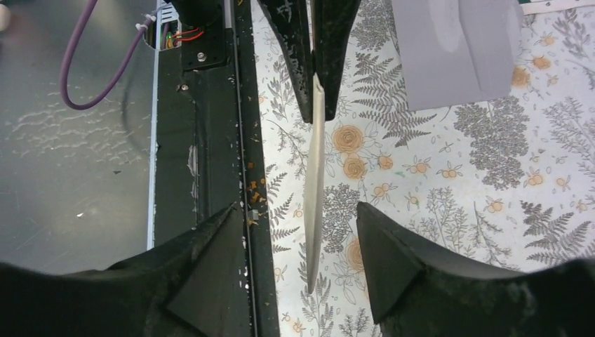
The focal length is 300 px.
**Question:** how much behind the surface at (319, 319) is the surface at (215, 27)
Give it in cm.
**Answer:** 13.9

**Question:** Guess how far the surface at (527, 241) is from the lens. Give it in cm.
**Answer:** 33.5

**Question:** Tell me: the surface at (136, 265) or the surface at (85, 76), which is nearer the camera?
**Answer:** surface at (136, 265)

**Question:** dist the surface at (136, 265) to the surface at (215, 27)? Give it in cm.
**Answer:** 48.4

